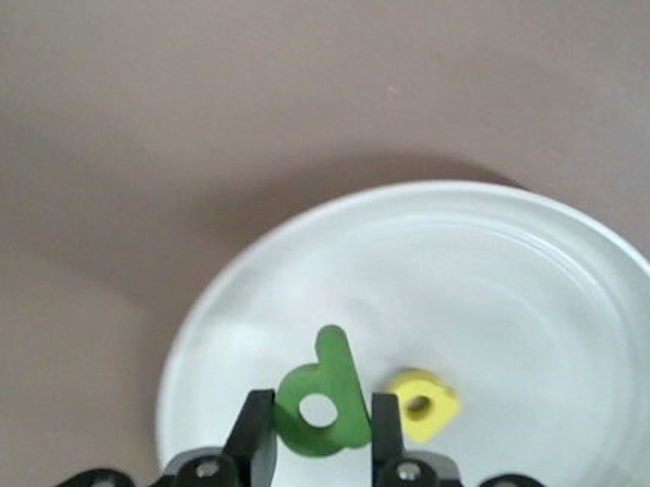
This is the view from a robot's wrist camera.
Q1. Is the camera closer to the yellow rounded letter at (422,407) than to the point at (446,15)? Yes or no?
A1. No.

